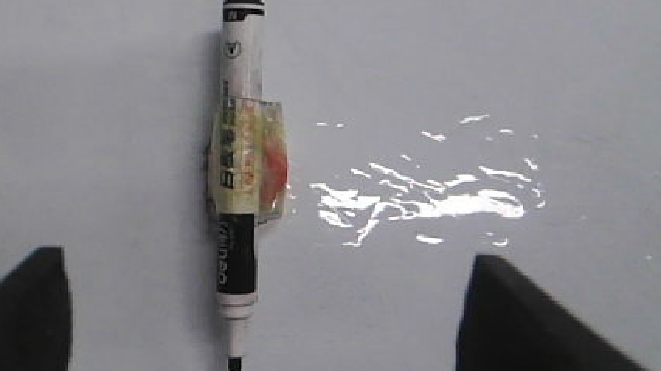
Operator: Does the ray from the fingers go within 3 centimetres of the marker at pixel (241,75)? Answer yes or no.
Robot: Yes.
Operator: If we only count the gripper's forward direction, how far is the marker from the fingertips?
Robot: 15.5 centimetres.
